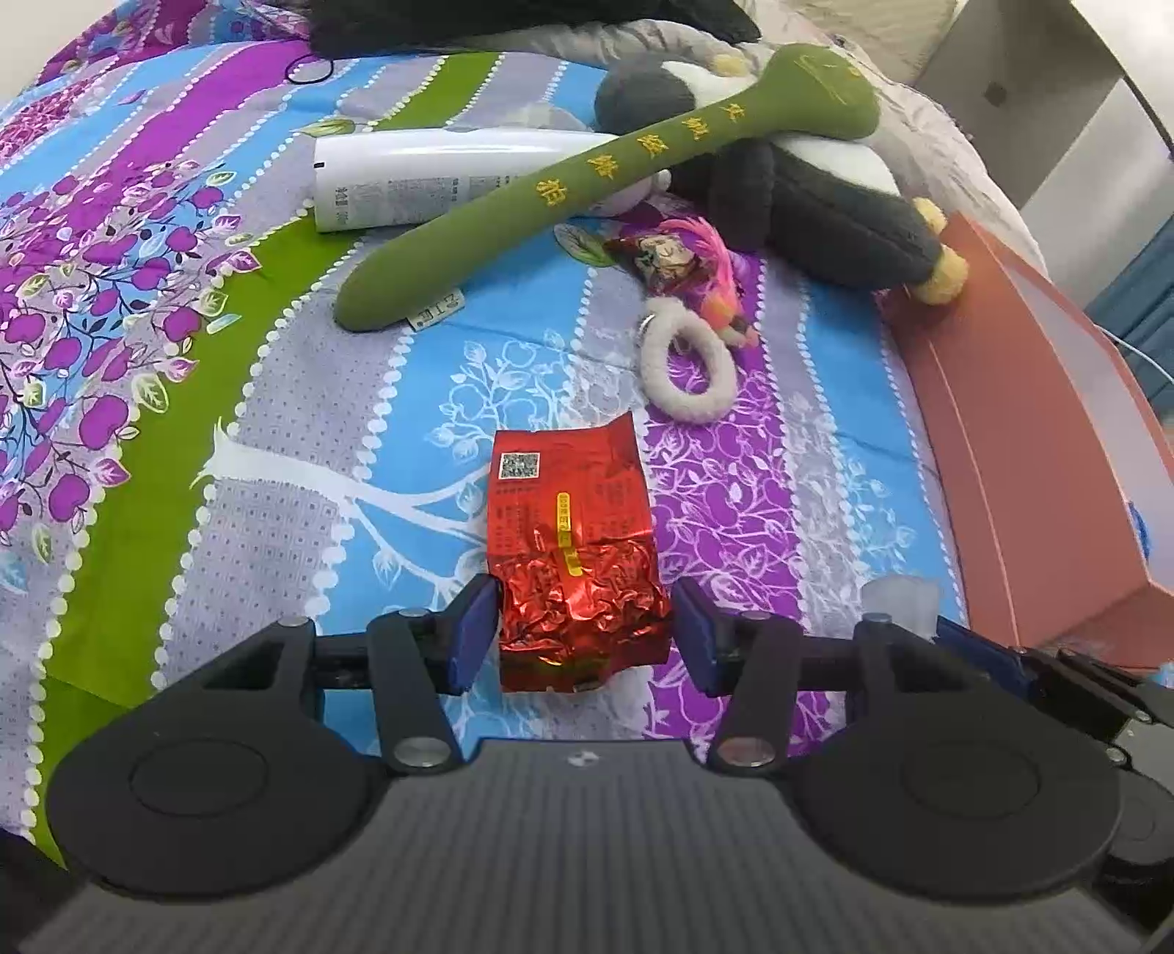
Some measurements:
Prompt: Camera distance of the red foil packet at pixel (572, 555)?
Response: about 16.1 cm

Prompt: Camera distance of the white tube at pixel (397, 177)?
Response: about 26.3 cm

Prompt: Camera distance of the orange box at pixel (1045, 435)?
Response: about 23.7 cm

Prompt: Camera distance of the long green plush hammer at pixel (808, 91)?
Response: about 31.6 cm

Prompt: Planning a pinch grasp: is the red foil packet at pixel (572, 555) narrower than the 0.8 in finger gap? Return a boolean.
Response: false

